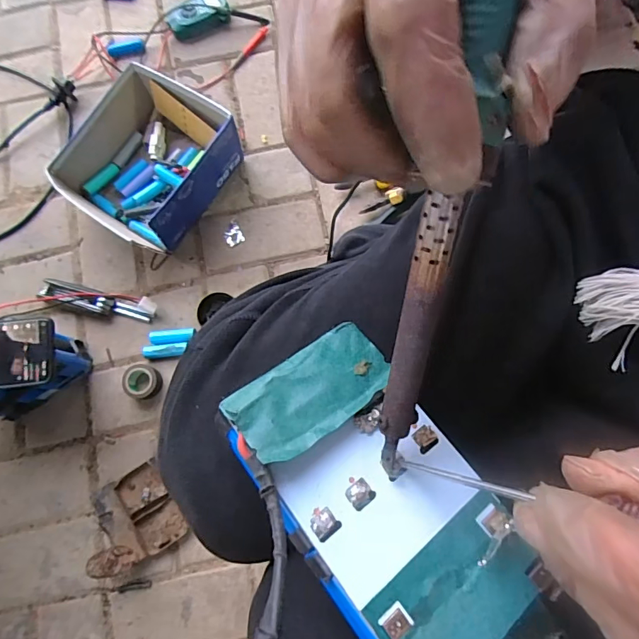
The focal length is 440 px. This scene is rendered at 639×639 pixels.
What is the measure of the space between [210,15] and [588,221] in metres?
0.76

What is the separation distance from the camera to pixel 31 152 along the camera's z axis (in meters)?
0.74

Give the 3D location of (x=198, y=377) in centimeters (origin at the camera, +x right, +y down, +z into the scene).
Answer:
(-6.8, 3.3, 25.1)

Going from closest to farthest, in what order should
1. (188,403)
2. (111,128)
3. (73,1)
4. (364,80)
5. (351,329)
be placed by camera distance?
1. (364,80)
2. (351,329)
3. (188,403)
4. (111,128)
5. (73,1)

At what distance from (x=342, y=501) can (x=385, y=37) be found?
0.15 meters

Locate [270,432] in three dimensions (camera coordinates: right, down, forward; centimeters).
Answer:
(-2.0, 4.5, 17.5)

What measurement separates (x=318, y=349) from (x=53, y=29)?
3.094 ft

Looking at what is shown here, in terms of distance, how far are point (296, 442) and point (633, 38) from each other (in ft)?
3.11

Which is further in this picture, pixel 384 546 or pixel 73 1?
pixel 73 1

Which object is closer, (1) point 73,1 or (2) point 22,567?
(2) point 22,567

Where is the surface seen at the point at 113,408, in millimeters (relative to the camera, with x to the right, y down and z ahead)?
(-303, 130, 649)

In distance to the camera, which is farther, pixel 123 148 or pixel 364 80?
pixel 123 148

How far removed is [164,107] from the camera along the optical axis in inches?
27.66

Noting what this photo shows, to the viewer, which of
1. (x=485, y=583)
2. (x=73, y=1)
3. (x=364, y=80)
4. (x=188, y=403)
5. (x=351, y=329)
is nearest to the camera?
(x=364, y=80)

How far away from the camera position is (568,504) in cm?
11.5

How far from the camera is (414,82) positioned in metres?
0.11

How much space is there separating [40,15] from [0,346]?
0.68 meters

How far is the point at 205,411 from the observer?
23.3 centimetres

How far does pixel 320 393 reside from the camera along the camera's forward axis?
0.19 meters

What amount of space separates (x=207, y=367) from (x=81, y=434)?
1.634ft

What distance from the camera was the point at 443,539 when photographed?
0.17 metres

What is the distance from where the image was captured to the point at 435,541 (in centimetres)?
16.9

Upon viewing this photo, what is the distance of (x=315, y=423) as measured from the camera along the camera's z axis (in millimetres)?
180
